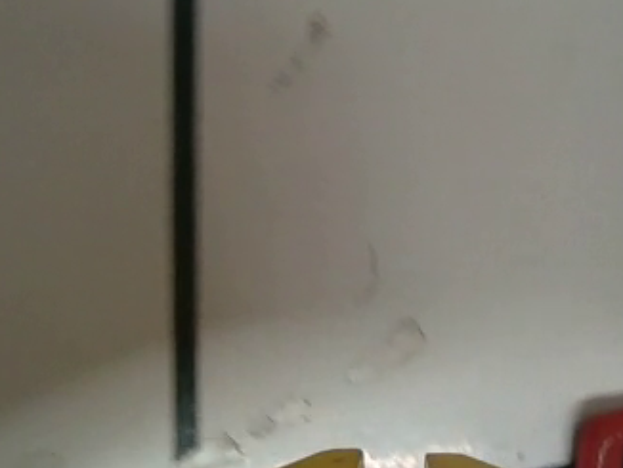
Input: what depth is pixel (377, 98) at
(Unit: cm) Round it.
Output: 12
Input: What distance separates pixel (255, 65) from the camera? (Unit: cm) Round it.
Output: 11
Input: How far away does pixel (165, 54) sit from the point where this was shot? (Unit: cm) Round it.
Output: 11
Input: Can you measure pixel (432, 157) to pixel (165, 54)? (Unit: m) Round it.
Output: 0.05
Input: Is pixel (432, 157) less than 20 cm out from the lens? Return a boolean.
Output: true
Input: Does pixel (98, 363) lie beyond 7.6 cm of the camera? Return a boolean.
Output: true
